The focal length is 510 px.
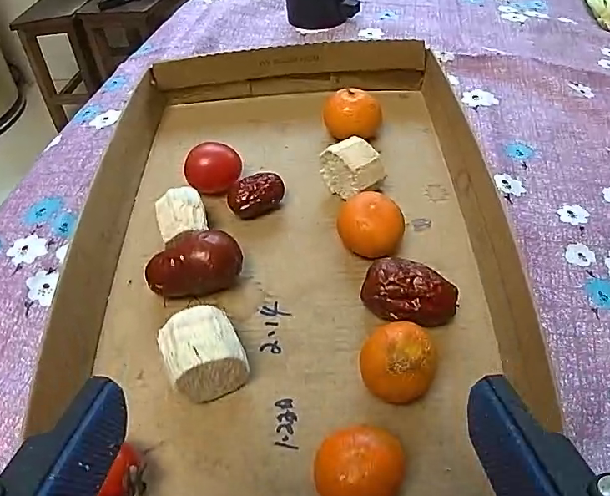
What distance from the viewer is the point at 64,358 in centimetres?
19.0

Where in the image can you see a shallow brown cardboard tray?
(489, 232)

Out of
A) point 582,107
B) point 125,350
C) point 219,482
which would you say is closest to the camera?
point 219,482

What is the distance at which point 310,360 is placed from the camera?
0.20 metres

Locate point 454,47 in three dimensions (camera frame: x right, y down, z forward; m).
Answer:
(0.113, -0.151, 0.356)

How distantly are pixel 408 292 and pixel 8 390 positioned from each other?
0.18m

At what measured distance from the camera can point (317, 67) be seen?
31.7 centimetres

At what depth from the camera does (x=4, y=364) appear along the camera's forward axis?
0.21 metres

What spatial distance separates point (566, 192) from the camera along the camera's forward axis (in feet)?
0.86

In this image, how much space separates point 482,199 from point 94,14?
3.938ft

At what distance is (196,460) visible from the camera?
0.589 ft

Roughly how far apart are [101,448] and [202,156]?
18.6 centimetres

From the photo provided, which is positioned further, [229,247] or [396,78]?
[396,78]

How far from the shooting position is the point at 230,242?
22.1 centimetres

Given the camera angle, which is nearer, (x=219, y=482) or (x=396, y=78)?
(x=219, y=482)

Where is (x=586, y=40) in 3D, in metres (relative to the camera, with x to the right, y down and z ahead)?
(0.247, -0.181, 0.377)

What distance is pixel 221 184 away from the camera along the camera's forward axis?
0.26m

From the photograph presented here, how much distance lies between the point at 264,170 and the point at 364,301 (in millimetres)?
104
